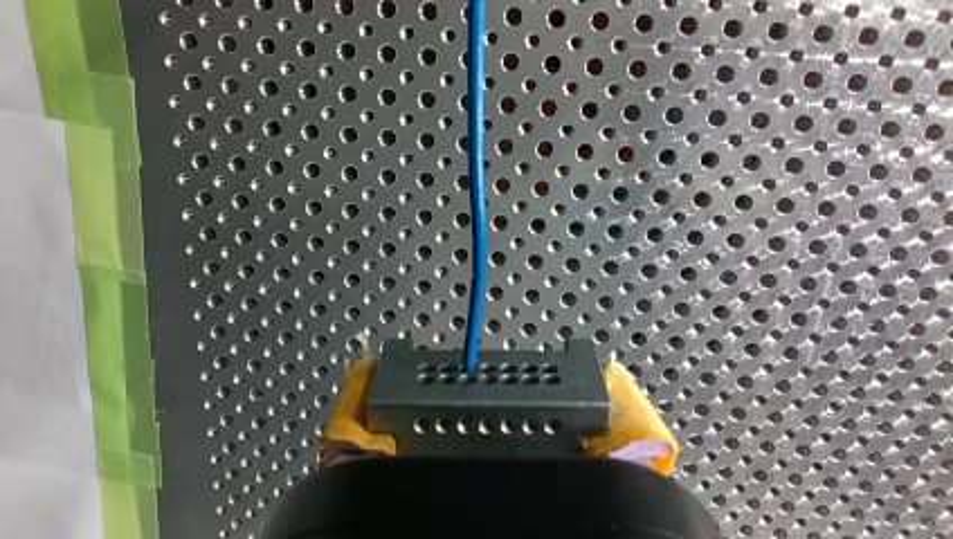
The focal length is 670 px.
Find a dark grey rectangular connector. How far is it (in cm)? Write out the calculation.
Location: (520, 409)
Endpoints: (371, 397), (607, 397)
Span in pixels = 607 − 371 = 236 px
True span ≈ 4.0 cm
Depth = focal length × true span ÷ span in pixels = 670 × 4.0 ÷ 236 = 11.4 cm
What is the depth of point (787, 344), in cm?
36.4
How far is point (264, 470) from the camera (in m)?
0.43
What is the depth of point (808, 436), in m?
0.38
